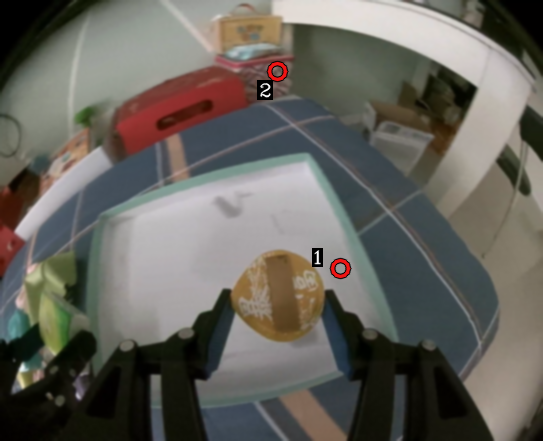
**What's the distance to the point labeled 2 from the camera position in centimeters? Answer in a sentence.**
The photo places the point labeled 2 at a depth of 47.8 centimetres.

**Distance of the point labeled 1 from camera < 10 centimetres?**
No

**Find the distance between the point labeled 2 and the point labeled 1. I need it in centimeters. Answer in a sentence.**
The point labeled 2 and the point labeled 1 sit about 60.2 centimetres from each other.

